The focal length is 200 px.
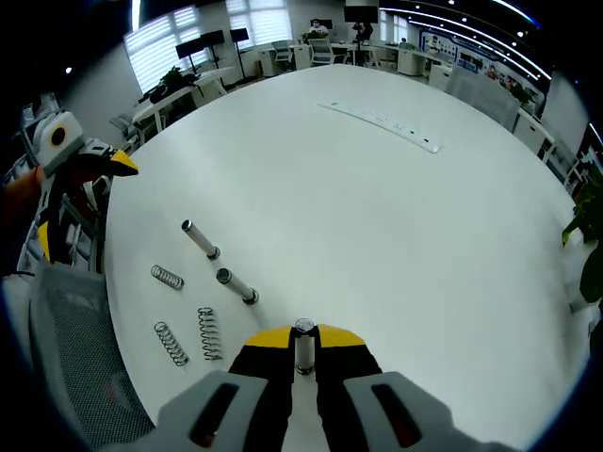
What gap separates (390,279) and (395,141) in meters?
0.254

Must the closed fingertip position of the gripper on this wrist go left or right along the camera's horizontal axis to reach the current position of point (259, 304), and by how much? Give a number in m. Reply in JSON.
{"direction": "left", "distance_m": 0.047}

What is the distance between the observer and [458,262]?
173mm

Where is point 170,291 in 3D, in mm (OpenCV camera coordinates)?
(-161, 70, 189)

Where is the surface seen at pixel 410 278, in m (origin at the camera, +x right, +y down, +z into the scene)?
(0.104, 0.045, 0.173)

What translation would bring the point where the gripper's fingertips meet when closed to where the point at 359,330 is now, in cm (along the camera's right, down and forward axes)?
(4.3, 2.3, 2.9)

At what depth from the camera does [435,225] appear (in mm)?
201

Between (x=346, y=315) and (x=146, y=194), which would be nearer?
(x=346, y=315)

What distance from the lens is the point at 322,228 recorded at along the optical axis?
21.6cm

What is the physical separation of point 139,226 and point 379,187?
38.8cm

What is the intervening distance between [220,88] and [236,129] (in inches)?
80.82

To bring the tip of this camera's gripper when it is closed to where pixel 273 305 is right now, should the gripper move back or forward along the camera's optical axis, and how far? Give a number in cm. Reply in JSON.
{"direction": "forward", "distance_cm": 4.9}

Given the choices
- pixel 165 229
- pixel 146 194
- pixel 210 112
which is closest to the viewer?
pixel 165 229

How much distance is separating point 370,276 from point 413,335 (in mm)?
72

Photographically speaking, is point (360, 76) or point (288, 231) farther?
point (360, 76)

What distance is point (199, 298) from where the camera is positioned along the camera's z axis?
0.601ft

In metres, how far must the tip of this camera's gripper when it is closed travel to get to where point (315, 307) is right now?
0.045

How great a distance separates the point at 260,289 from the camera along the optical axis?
0.184 metres

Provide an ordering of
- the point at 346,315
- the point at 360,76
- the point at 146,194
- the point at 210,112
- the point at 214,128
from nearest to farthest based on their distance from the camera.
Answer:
the point at 346,315
the point at 146,194
the point at 214,128
the point at 210,112
the point at 360,76

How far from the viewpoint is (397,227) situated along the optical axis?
206 millimetres

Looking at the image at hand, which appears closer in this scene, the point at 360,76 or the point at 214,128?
the point at 214,128

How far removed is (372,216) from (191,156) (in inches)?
14.65

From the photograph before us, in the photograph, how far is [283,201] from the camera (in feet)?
0.800

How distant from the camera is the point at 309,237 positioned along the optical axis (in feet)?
0.693

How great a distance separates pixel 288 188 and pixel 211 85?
2747 mm

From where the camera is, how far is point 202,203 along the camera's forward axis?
0.261m

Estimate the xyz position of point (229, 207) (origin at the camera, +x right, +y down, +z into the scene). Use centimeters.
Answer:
(-10.1, -3.4, 24.9)
